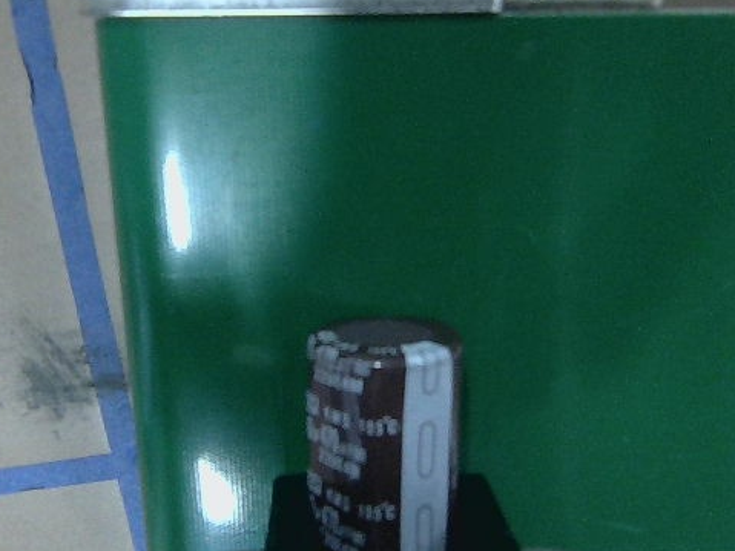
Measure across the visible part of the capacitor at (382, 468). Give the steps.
Physical size ≈ 3.0 cm
Edges: (307, 468), (458, 468)
Apparent size = 458 - 307 = 151 px
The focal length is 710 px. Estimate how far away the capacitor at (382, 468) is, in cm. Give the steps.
Distance from the camera = focal length * physical size / apparent size = 710 * 3.0 / 151 = 14.1 cm
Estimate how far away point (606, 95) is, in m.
0.145
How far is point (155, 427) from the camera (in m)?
0.161
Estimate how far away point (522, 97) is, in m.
0.144
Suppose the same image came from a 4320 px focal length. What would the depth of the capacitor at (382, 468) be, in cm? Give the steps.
Distance from the camera = focal length * physical size / apparent size = 4320 * 3.0 / 151 = 85.8 cm
